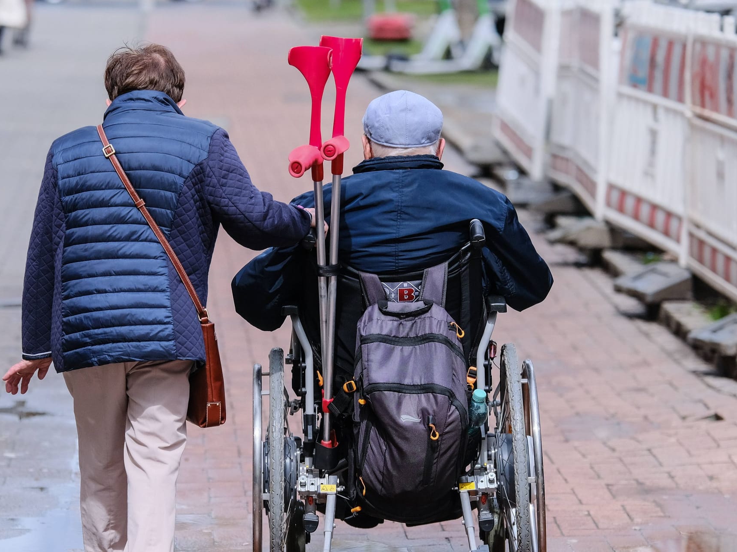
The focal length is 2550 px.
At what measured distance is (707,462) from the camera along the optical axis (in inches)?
431

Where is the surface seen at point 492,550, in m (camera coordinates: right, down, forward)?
(0.42, 0.92, 8.54)

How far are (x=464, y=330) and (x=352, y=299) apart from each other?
340 mm

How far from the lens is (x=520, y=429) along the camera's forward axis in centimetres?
732

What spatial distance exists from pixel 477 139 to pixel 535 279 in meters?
19.6

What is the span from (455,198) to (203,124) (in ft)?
2.62

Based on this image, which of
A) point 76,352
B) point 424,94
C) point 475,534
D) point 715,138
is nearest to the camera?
point 76,352

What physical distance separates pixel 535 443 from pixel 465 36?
125 feet

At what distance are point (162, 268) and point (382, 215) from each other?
0.78 metres

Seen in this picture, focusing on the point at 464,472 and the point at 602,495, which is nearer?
the point at 464,472

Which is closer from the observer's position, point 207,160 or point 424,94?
point 207,160

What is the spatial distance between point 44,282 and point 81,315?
0.39m

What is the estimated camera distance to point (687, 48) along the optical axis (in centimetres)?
1576

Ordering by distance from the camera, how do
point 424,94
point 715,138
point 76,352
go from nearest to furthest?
point 76,352 → point 715,138 → point 424,94

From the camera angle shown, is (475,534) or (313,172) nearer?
(313,172)

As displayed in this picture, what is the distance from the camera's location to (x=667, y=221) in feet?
54.1

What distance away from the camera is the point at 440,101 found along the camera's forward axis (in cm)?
3566

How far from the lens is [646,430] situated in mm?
11994

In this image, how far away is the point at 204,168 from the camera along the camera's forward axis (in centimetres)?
696

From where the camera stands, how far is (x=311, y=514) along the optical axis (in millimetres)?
7371

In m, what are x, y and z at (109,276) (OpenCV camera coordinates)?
(-0.70, 0.00, 6.85)

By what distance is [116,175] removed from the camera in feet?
22.6

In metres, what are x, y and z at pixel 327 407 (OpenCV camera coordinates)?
(-0.12, 0.38, 7.36)
